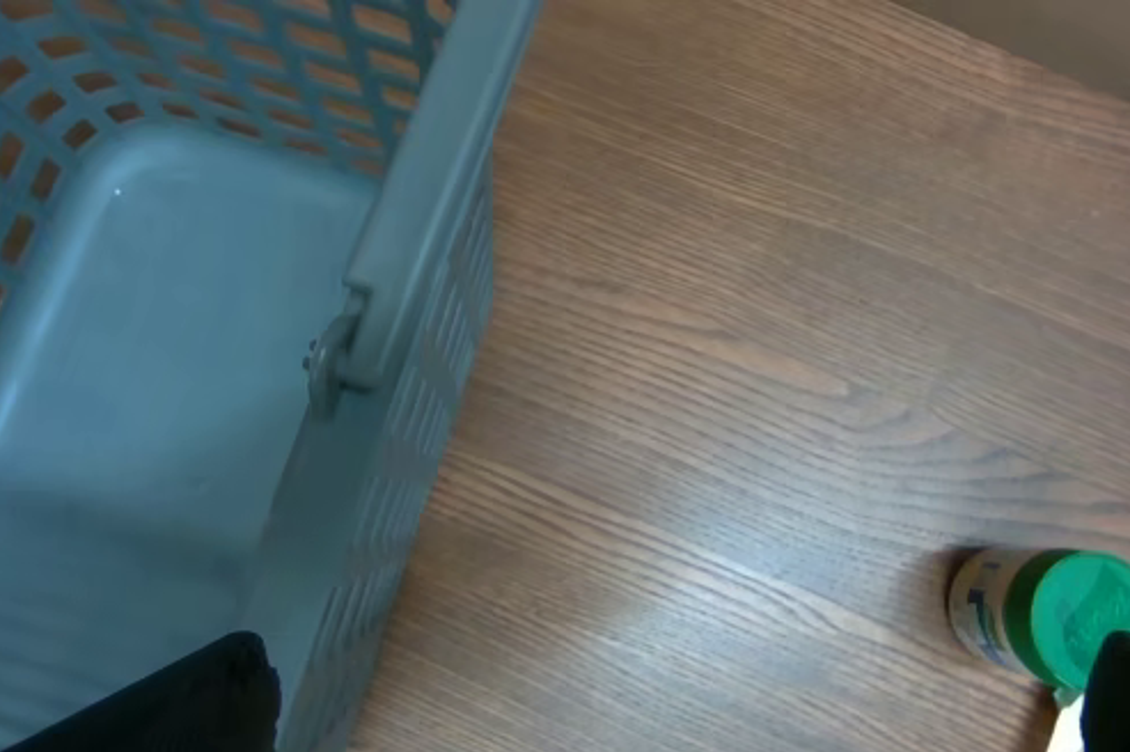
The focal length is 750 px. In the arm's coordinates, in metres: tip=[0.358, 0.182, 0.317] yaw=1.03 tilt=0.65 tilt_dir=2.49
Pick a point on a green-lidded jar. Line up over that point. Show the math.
Green-lidded jar: pixel (1039, 599)
Where the gripper would land: (589, 583)
Gap right in the picture ~ 0.174 m
Gap up in the picture ~ 0.000 m
Picture right, in the arm's axes = (cos(yaw), sin(yaw)) = (cos(1.03), sin(1.03)) = (0.515, 0.857)
Picture up, in the arm's axes = (-sin(yaw), cos(yaw)) = (-0.857, 0.515)
Move = gap right * picture right + gap up * picture up = 0.174 * (0.515, 0.857) + 0.000 * (-0.857, 0.515) = (0.090, 0.149) m
Goal = tip + move = (0.358, 0.182) + (0.090, 0.149) = (0.448, 0.331) m
Length of the move = sqrt(0.090**2 + 0.149**2) = 0.174 m
Lined up already (within 0.02 m)? 0.174 >= 0.02, so no
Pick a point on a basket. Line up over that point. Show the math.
Basket: pixel (198, 271)
Where the gripper would land: (589, 583)
Gap right in the picture ~ -0.224 m
Gap up in the picture ~ 0.167 m
Picture right, in the arm's axes = (cos(yaw), sin(yaw)) = (cos(1.03), sin(1.03)) = (0.515, 0.857)
Picture up, in the arm's axes = (-sin(yaw), cos(yaw)) = (-0.857, 0.515)
Move = gap right * picture right + gap up * picture up = -0.224 * (0.515, 0.857) + 0.167 * (-0.857, 0.515) = (-0.258, -0.106) m
Goal = tip + move = (0.358, 0.182) + (-0.258, -0.106) = (0.100, 0.076) m
Length of the move = sqrt((-0.258)**2 + (-0.106)**2) = 0.279 m
Lined up already (within 0.02 m)? 0.279 >= 0.02, so no
